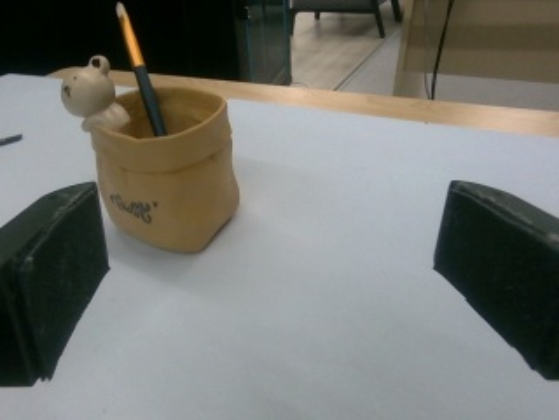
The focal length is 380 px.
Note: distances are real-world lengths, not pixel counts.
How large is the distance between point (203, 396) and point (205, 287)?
59mm

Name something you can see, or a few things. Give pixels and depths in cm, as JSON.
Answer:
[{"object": "tan pouch-shaped holder", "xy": [168, 172], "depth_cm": 18.6}]

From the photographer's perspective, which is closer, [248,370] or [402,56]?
[248,370]

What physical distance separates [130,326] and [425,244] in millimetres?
166

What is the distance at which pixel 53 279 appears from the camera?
67 mm

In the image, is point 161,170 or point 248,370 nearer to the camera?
point 248,370

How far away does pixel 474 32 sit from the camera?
4.247ft

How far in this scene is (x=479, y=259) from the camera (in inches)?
3.49

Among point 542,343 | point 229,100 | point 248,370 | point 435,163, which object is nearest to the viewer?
point 542,343

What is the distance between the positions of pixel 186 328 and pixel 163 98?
139mm

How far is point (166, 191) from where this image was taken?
0.194 metres

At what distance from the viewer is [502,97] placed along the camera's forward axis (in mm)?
2066

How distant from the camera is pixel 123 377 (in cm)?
16.2

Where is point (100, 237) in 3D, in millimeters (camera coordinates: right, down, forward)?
(-43, 6, 87)

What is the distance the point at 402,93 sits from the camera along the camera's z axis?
1.544 m

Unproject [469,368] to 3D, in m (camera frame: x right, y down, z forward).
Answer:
(0.077, 0.065, 0.163)

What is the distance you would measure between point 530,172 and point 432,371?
18.1cm

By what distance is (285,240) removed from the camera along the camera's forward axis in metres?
0.229
